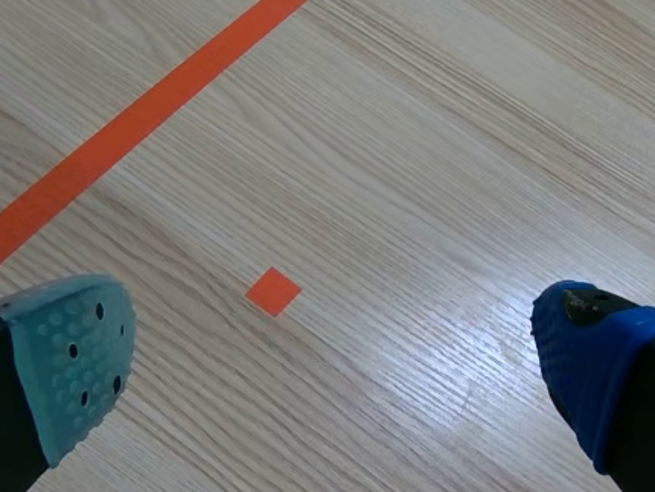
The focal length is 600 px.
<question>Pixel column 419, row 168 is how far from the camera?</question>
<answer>It's roughly 34.0 cm from the lens.</answer>
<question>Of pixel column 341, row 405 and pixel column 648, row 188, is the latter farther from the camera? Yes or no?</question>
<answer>yes</answer>
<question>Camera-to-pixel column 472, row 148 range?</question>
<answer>Depth: 35.1 cm.</answer>
